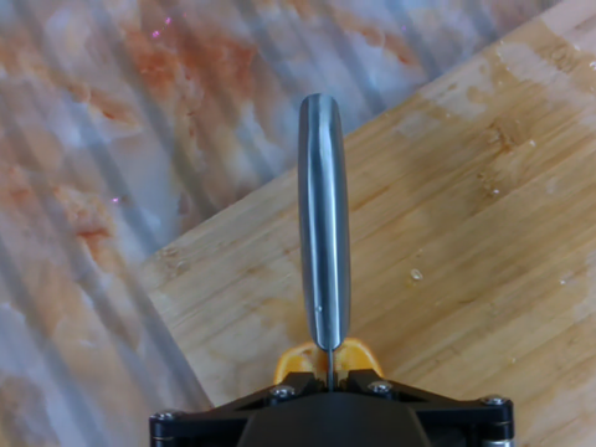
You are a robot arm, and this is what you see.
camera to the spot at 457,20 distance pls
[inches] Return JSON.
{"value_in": 13.4}

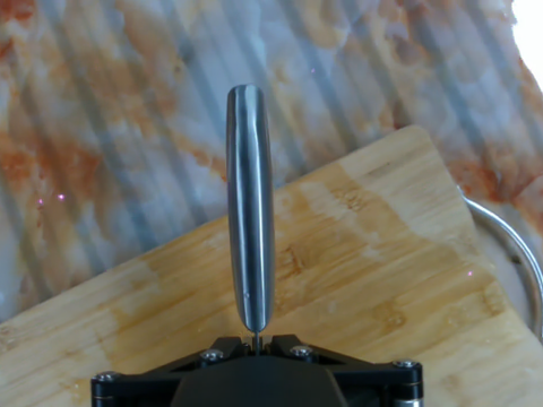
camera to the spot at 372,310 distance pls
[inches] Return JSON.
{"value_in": 13.3}

